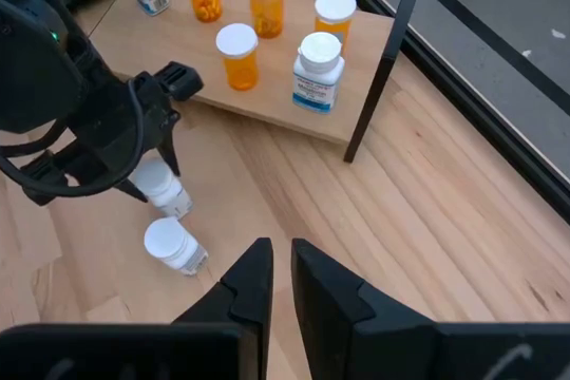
Operator: Any idea how wide the white bottle at 319,63 is, in cm?
Robot: 4.8 cm
Operator: what depth is the white cap at 236,36 at
Answer in cm.
Robot: 37.5 cm
Operator: The white bottle at 319,63 — real length, in cm?
Robot: 8.5 cm
Operator: what is distance between the white bottle at 319,63 and the white cap at 236,36
Answer in cm.
Robot: 10.3 cm
Operator: Please tell me the depth of the white bottle at 319,63 as seen from the camera. Answer in cm.
Robot: 33.3 cm
